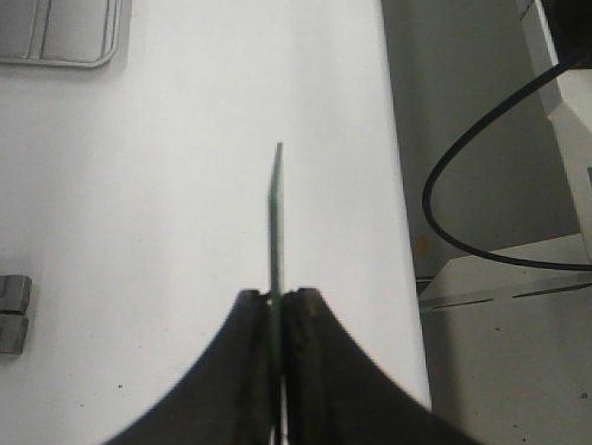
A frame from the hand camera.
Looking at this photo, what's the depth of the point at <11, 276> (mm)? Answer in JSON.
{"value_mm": 299}

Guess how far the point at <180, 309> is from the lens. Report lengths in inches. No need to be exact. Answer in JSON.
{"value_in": 13}

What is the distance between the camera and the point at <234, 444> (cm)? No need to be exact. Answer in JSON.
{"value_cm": 7}

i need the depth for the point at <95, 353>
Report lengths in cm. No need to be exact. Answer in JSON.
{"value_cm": 30}

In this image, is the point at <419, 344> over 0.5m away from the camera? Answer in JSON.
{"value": false}

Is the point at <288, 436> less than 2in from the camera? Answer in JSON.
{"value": false}

